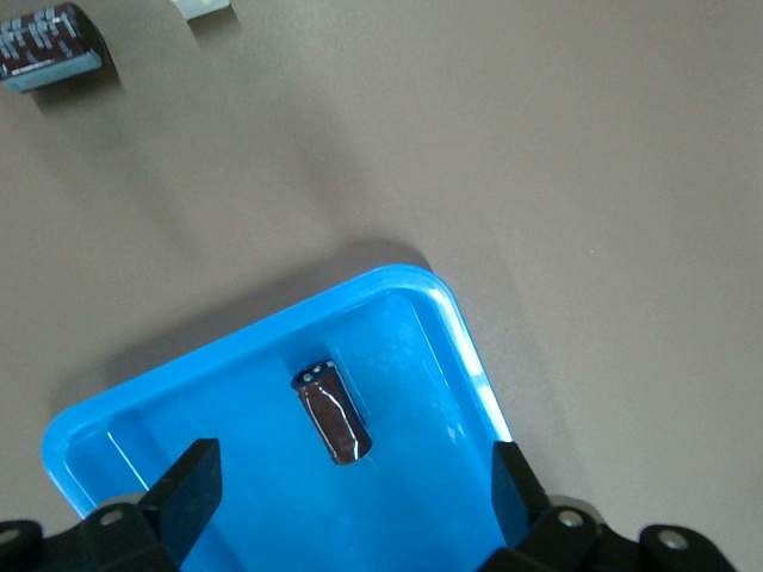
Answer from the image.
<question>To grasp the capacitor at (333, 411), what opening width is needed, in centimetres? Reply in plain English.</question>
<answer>From the image, the width of the capacitor at (333, 411) is estimated at 2.6 cm.</answer>
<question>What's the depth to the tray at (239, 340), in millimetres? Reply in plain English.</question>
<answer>The distance from the camera to the tray at (239, 340) is 260 mm.</answer>
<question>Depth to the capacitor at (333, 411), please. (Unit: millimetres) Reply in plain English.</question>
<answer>From the lens, the capacitor at (333, 411) is about 279 mm away.</answer>
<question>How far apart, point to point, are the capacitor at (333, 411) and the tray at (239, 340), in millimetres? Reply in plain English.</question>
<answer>Straight-line distance, the capacitor at (333, 411) to the tray at (239, 340): 71 mm.</answer>
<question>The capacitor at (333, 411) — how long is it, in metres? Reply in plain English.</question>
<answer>The physical length of the capacitor at (333, 411) comes to roughly 0.066 m.</answer>
